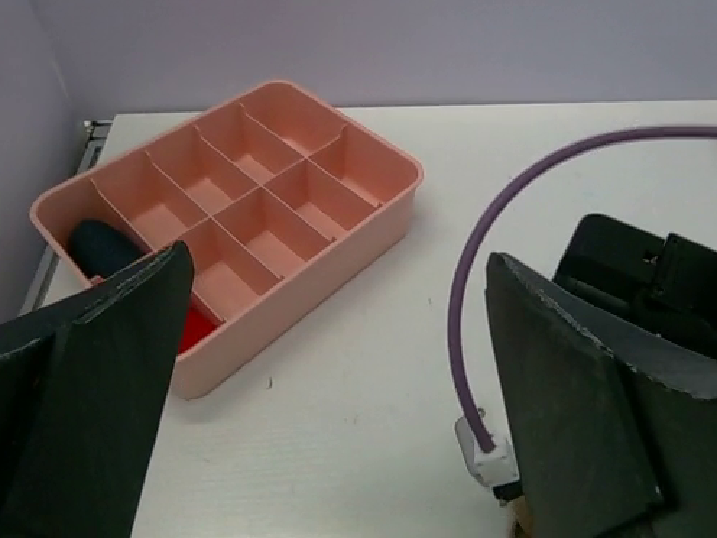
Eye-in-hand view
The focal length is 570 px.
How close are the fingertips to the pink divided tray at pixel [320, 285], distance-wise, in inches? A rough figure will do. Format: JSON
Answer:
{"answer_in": 15}
